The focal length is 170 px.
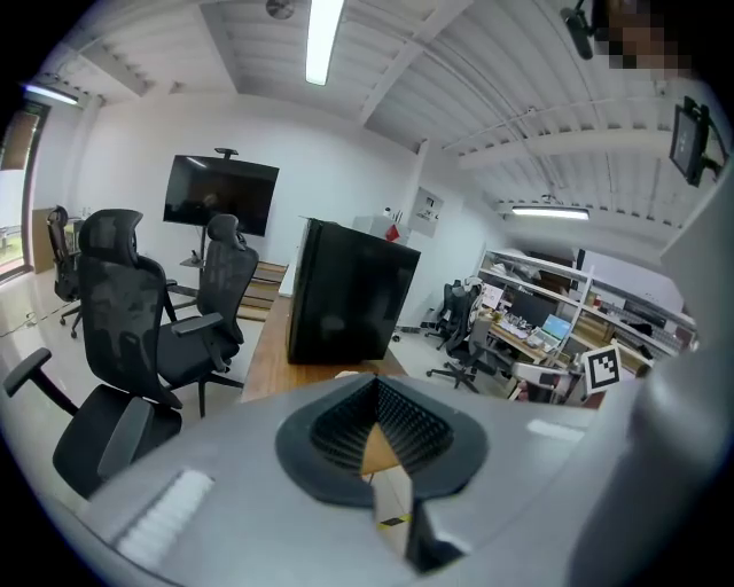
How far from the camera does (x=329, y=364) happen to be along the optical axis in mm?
610

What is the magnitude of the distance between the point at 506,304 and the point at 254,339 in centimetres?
329.6

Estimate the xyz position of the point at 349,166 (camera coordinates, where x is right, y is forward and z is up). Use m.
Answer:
(-0.250, 1.826, 1.512)

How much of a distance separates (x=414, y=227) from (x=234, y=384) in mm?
2462

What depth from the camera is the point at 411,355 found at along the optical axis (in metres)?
2.118

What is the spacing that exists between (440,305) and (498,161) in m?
2.298

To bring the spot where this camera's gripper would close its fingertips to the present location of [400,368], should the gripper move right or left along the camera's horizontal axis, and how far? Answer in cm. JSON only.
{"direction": "right", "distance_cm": 12.4}

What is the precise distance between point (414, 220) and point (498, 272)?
1.913 m

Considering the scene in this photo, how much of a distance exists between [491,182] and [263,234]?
11.157 feet

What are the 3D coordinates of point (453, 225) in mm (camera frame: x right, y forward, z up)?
(1275, 2401, 1012)

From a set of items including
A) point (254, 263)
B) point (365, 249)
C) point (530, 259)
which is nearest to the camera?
point (365, 249)

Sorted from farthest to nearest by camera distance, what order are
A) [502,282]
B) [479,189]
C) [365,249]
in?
[502,282]
[479,189]
[365,249]

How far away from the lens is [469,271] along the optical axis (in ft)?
9.661

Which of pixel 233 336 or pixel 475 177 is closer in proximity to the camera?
pixel 233 336

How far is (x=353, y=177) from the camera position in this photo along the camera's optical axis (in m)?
1.884

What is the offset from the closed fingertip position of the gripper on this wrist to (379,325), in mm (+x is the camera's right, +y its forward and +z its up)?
(25, 504, -67)

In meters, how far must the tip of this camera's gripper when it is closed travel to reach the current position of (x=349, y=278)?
0.417

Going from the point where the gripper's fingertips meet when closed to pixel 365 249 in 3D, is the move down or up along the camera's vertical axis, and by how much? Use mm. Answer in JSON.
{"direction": "up", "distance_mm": 177}

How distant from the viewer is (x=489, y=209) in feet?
8.792

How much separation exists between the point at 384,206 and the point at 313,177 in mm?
952

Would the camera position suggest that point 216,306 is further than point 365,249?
Yes

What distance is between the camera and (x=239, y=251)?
0.825 m

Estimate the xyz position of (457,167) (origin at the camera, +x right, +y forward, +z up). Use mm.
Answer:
(1294, 2096, 1841)

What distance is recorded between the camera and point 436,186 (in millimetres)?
2089

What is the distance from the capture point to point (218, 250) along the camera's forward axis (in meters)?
0.858

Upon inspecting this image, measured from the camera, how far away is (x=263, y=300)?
1962 millimetres

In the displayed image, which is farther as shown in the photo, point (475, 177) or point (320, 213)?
point (475, 177)
